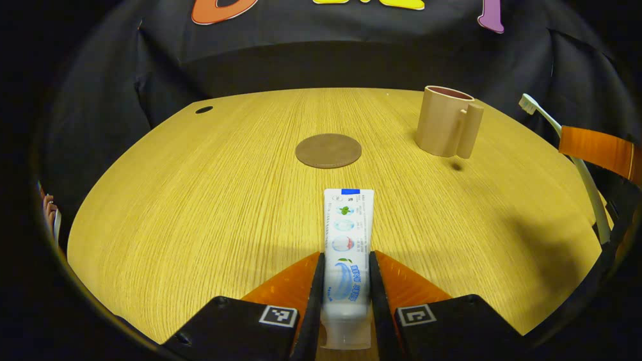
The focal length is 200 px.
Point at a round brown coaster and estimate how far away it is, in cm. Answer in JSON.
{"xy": [326, 150], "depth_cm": 29.1}
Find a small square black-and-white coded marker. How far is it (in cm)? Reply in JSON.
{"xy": [278, 315], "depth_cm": 6.2}
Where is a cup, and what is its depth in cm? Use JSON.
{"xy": [451, 113], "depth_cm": 24.0}
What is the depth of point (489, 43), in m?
0.461
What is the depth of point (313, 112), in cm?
41.9
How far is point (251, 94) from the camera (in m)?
0.561
